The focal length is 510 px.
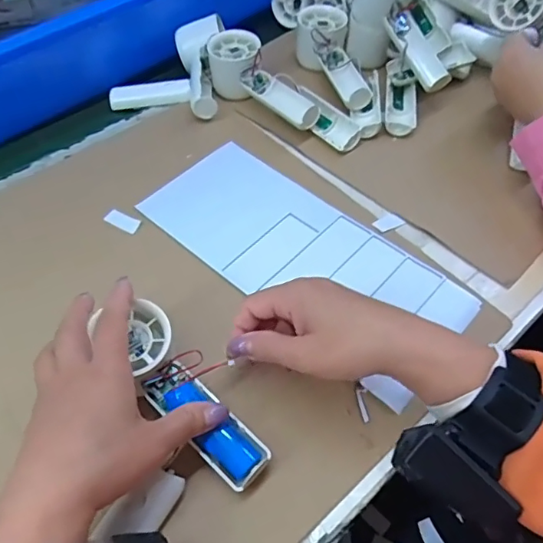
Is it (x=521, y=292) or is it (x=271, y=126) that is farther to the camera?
(x=271, y=126)

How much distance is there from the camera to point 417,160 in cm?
53.8

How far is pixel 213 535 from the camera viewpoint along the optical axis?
327mm

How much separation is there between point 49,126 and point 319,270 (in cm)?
35.8

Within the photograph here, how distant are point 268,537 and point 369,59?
0.506 metres

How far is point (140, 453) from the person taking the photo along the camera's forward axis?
28.0 cm

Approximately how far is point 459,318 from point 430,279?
0.041 metres

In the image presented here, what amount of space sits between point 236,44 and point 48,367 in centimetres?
40.7

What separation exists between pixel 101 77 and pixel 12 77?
0.332ft

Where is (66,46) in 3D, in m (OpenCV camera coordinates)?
(-0.218, -0.239, 0.547)

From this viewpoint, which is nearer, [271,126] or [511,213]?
[511,213]

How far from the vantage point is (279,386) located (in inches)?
14.98

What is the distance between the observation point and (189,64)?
59.1cm

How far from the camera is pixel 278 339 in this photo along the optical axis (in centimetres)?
33.5

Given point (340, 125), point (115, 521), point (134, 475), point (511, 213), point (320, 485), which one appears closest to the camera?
point (134, 475)

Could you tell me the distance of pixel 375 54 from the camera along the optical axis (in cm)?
58.8

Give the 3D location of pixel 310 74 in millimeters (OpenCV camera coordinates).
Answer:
(46, -236, 617)

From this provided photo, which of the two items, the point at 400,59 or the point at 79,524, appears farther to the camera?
the point at 400,59

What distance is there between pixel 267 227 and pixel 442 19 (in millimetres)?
351

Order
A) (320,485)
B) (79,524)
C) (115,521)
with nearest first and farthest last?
(79,524), (115,521), (320,485)

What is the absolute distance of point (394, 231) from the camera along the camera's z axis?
0.471 metres

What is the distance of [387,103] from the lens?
1.850 ft

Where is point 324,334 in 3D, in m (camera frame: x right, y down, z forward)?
(0.032, 0.039, 0.315)
